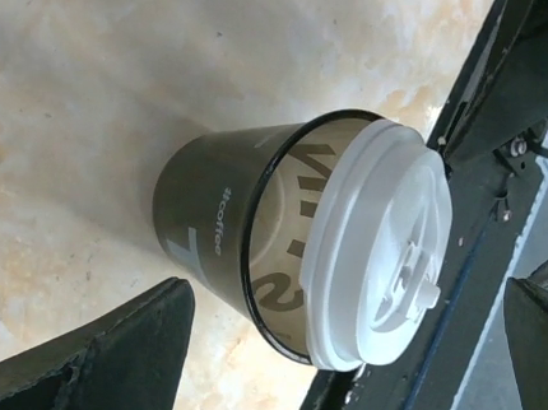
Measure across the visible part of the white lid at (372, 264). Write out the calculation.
Physical size ≈ 8.2 cm
Edge pixels: (356, 367), (396, 123)
Size in the image = √((396 − 356)² + (367 − 123)²) = 247 px
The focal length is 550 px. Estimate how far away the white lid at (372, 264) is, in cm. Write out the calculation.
Distance = focal length × physical size ÷ size in the image = 550 × 8.2 ÷ 247 = 18.3 cm
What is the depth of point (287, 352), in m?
0.18
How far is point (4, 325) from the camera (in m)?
0.20
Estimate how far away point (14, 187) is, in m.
0.20
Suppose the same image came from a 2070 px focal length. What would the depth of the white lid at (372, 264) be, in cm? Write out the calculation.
Distance = focal length × physical size ÷ size in the image = 2070 × 8.2 ÷ 247 = 68.7 cm
